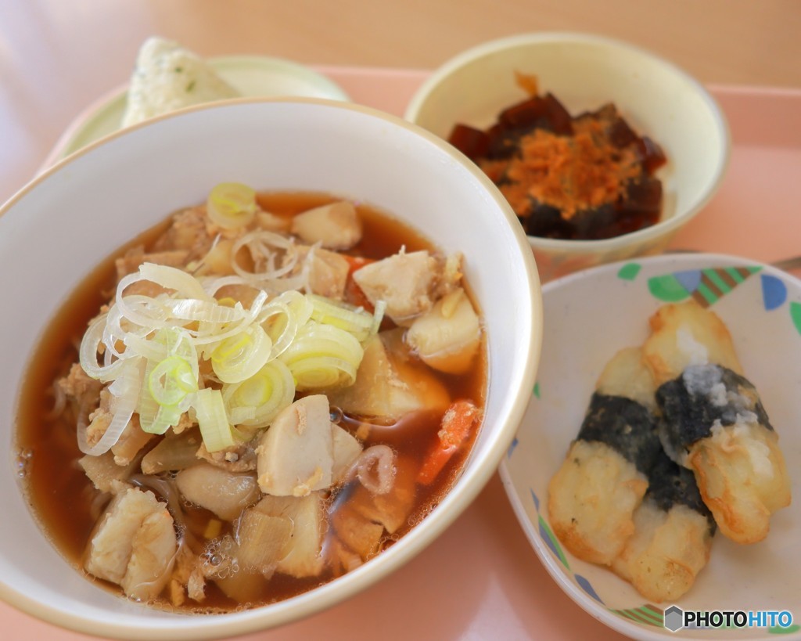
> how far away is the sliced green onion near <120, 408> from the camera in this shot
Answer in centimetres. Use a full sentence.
The distance from the camera to the sliced green onion near <120, 408> comes out to 26.1 cm.
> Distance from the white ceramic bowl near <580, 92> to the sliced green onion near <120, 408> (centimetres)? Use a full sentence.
A straight line from the sliced green onion near <120, 408> to the white ceramic bowl near <580, 92> would be 24.3 cm long.
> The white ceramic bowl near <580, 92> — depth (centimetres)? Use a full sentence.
The white ceramic bowl near <580, 92> lies at roughly 39.8 cm from the camera.
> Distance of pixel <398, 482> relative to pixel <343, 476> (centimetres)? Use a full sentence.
Between pixel <343, 476> and pixel <398, 482>, the distance is 1.6 cm.
